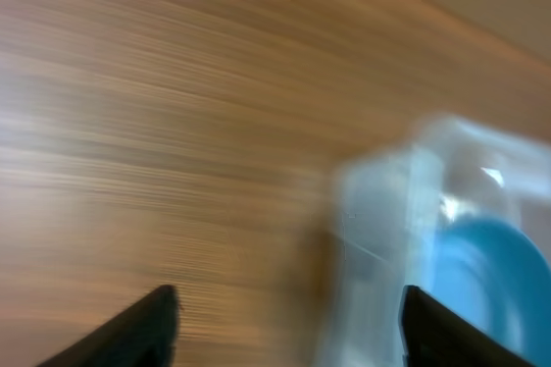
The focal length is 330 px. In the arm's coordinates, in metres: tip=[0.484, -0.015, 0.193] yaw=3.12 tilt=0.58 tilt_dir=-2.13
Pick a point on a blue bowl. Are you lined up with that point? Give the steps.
Blue bowl: at (491, 281)
Where the gripper would land: (215, 229)
Gap right in the image ≈ 0.287 m
Gap up in the image ≈ -0.060 m
Image right, in the arm's axes = (cos(yaw), sin(yaw)) = (cos(3.12), sin(3.12)) = (-1.000, 0.022)
Image up, in the arm's axes = (-sin(yaw), cos(yaw)) = (-0.022, -1.000)
Move = gap right * image right + gap up * image up = 0.287 * (-1.000, 0.022) + (-0.060) * (-0.022, -1.000) = (-0.286, 0.066) m
New position = tip + move = (0.484, -0.015) + (-0.286, 0.066) = (0.198, 0.051) m
Distance to move = sqrt((-0.286)^2 + 0.066^2) = 0.294 m
Lined up (within 0.02 m)? 0.294 >= 0.02, so no
